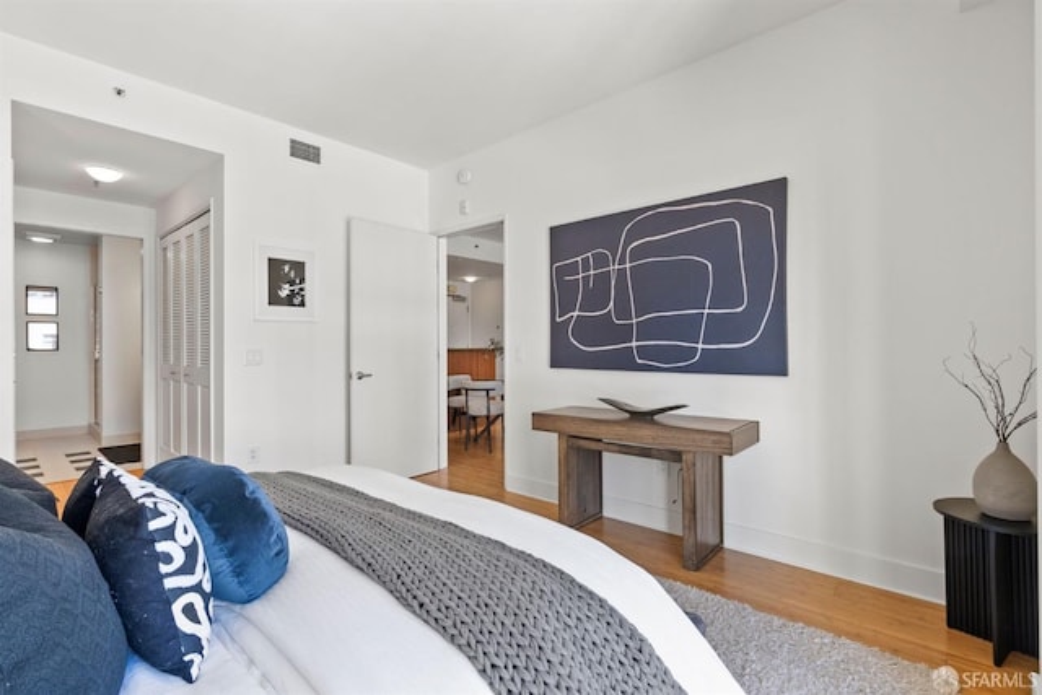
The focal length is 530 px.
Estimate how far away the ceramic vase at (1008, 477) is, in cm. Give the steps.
Edge pixels: (1003, 442), (1003, 520)
Physical size ~ 27.2 cm
Size in the image = 520 - 442 = 78 px
Depth = focal length * physical size / size in the image = 530 * 27.2 / 78 = 184.8 cm
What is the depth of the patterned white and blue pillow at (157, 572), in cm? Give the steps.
Edge pixels: (101, 461), (195, 681)
Physical size ~ 41.2 cm
Size in the image = sqrt((195 - 101)**2 + (681 - 461)**2) = 239 px
Depth = focal length * physical size / size in the image = 530 * 41.2 / 239 = 91.4 cm
